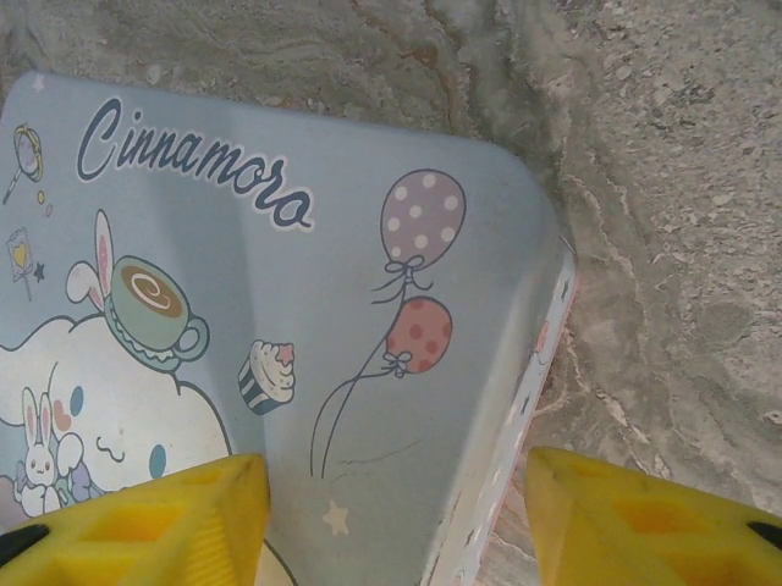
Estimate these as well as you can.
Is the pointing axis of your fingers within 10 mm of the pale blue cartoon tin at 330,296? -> No
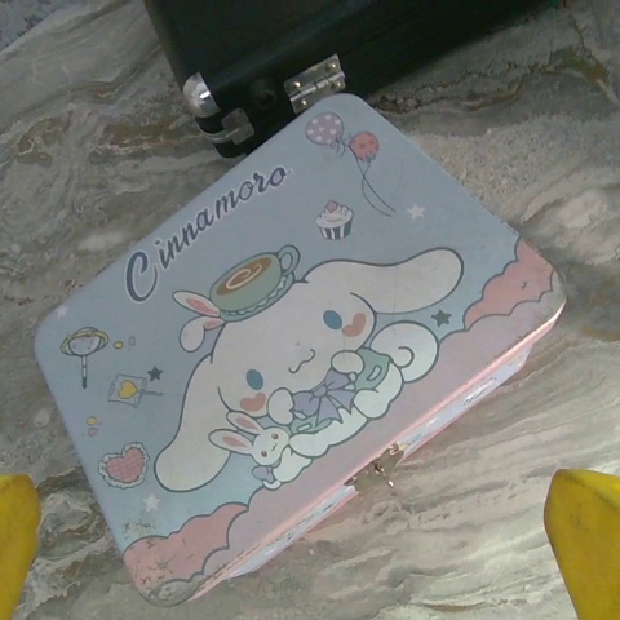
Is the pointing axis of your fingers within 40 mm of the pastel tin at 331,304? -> Yes
